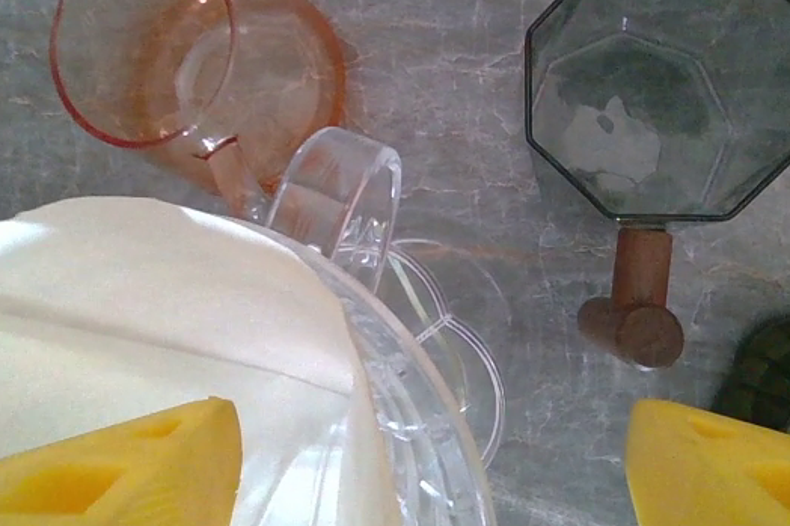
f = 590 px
Query: If y increases upward from the bottom of the image, is the y of the wooden handle @ 633,300 minus the y of the smoky octagonal cup @ 671,77 positive or negative?
Result: Negative
Query: If one arm comes in from the left edge of the photo and another from the right, which arm is farther from the smoky octagonal cup @ 671,77, left or right?
Result: Left
Query: Annotating this image, I draw a line starting at the smoky octagonal cup @ 671,77 and ending at the gripper. Does it head right or left?
Result: Left
Query: If someone wants the gripper to back off from the wooden handle @ 633,300, which way, left or right, should they move it in the camera's view?
Result: Left
Query: From the camera's view, to sweep the wooden handle @ 633,300 away from the gripper, do you sweep to the left?
Result: No
